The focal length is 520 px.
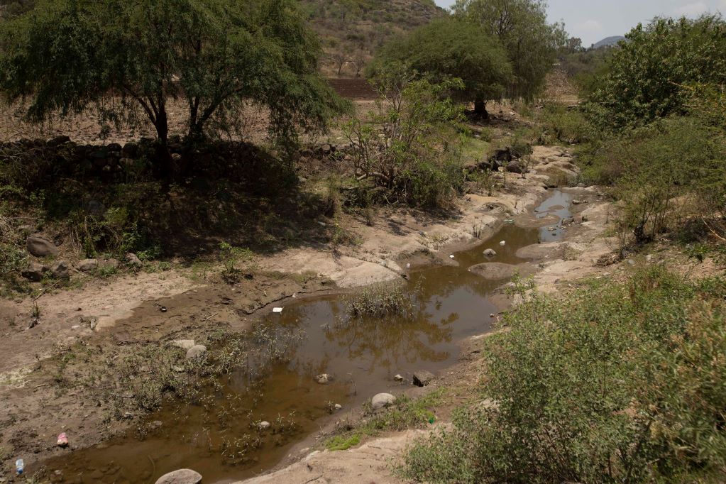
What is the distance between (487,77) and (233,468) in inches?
808

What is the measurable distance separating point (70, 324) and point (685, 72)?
18.9 metres

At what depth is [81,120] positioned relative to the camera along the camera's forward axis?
1302 cm

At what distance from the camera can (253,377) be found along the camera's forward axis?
22.7ft

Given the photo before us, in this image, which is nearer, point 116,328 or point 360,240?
point 116,328

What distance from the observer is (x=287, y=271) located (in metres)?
9.78

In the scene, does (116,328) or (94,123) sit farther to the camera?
(94,123)

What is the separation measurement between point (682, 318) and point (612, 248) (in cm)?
726

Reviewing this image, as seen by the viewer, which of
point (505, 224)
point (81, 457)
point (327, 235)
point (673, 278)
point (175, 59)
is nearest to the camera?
point (81, 457)

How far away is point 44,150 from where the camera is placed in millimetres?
10172

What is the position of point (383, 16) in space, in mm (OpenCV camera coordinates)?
(2549, -27910, 64438)

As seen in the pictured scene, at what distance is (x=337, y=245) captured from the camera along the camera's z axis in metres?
11.1

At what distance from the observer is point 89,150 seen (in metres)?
10.7

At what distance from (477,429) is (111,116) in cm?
882

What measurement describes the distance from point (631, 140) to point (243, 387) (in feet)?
46.0

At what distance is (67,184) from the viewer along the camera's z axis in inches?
388

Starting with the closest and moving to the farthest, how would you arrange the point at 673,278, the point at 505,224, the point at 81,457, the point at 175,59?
the point at 81,457 < the point at 673,278 < the point at 175,59 < the point at 505,224

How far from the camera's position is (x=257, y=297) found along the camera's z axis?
29.3 feet

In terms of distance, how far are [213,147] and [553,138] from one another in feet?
53.5

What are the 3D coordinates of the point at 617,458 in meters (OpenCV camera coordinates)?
(1.74, 1.48, 3.56)

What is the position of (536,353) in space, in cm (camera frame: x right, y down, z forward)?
(126, 81, 379)

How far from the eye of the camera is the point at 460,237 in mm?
12820

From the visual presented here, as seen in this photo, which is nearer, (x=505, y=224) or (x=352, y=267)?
(x=352, y=267)
